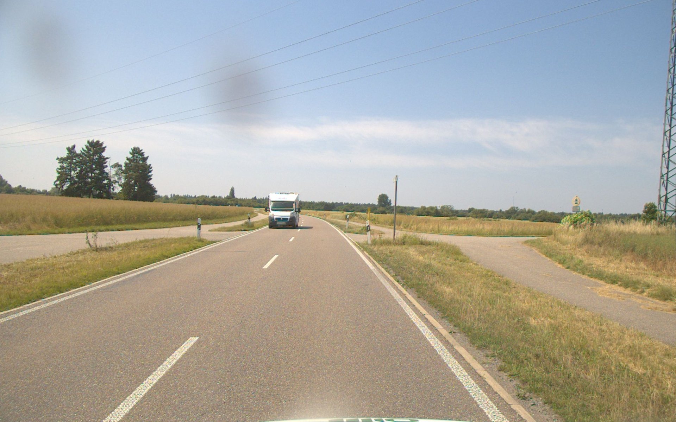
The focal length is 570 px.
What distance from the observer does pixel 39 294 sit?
383 inches

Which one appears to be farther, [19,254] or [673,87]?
[673,87]

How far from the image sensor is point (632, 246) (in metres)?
20.8

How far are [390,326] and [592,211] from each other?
32585 millimetres

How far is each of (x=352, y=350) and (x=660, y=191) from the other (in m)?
41.8

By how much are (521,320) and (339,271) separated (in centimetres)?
635

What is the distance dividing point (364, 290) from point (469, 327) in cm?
360

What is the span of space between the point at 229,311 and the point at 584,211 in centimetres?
3277

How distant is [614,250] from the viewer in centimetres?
2067

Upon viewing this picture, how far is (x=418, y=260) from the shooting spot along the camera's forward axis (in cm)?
1733

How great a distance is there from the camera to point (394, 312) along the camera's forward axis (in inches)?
336

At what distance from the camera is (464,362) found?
578cm

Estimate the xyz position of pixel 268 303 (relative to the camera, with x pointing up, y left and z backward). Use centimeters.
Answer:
(-149, 123, -925)

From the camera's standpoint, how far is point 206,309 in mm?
8559

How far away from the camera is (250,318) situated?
7.97 metres

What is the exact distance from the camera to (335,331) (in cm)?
713

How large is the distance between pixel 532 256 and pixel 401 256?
19.5ft

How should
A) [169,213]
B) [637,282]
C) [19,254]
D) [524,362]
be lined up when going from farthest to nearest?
[169,213]
[19,254]
[637,282]
[524,362]

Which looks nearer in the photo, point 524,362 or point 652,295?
point 524,362

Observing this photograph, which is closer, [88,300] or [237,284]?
[88,300]

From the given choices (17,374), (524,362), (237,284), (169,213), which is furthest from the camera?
(169,213)

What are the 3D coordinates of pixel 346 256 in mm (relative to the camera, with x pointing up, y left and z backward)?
(-1508, -115, -18373)

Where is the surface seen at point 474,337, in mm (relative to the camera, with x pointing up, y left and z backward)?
(-1511, -1597, -6934)
